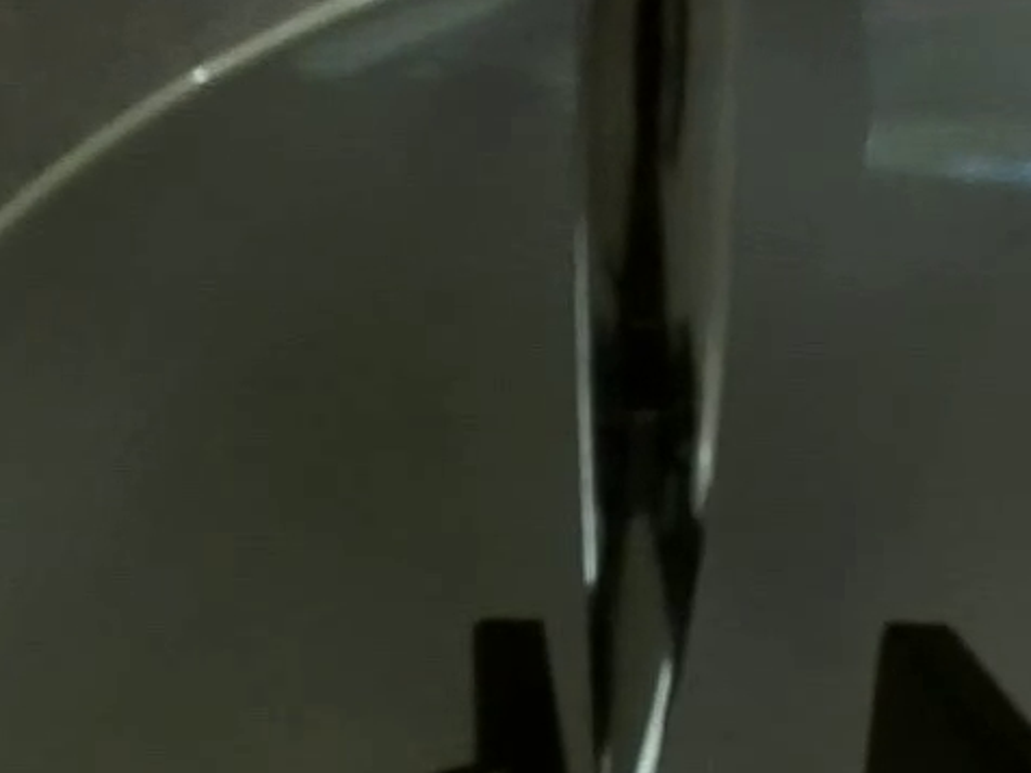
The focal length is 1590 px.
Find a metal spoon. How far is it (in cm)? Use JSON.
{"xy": [681, 217], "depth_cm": 14.2}
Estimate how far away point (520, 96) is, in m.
0.139
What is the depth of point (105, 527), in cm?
15.1
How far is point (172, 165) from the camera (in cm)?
13.6
